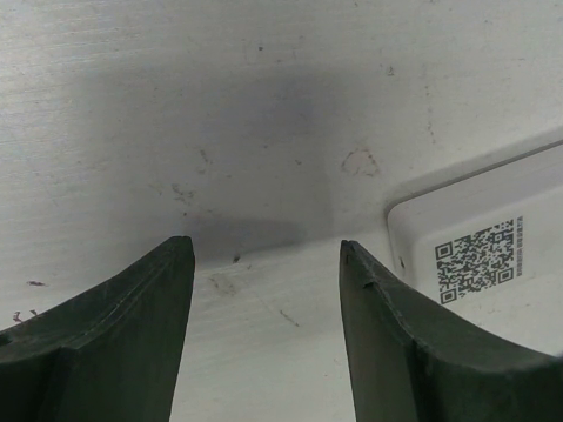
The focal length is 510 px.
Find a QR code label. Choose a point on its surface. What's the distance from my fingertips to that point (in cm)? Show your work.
Where the fingertips would meet: at (265, 247), depth: about 14.9 cm
QR code label: at (477, 260), depth: about 15.5 cm
Ahead = object depth - fingertip depth = 15.5 - 14.9 = 0.6 cm
Right of the fingertips: about 6.5 cm
Down from the fingertips: about 0.5 cm
Distance = sqrt(ahead^2 + right^2 + down^2) = sqrt(0.6^2 + 6.5^2 + 0.5^2) = 6.5 cm
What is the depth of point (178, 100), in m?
0.131
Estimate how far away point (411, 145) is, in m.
0.154
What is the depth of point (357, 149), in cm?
15.1
